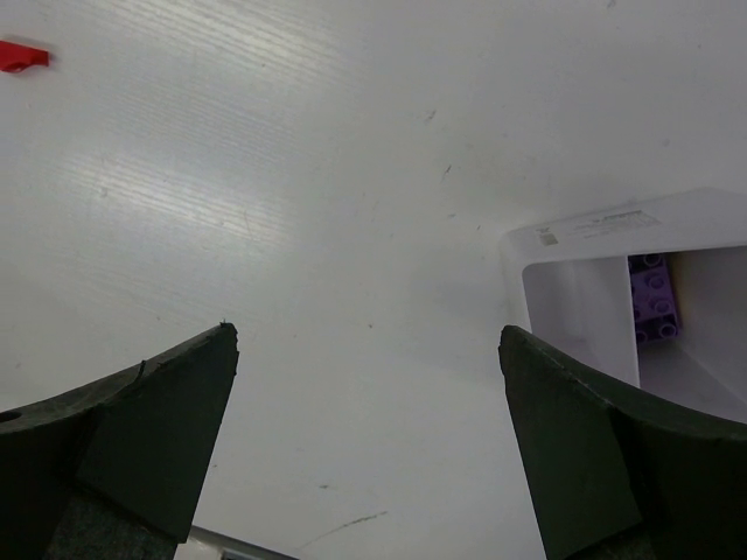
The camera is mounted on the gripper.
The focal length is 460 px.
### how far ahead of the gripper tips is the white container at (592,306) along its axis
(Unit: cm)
9.0

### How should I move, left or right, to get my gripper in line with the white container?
right

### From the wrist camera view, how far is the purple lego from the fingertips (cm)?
20.3

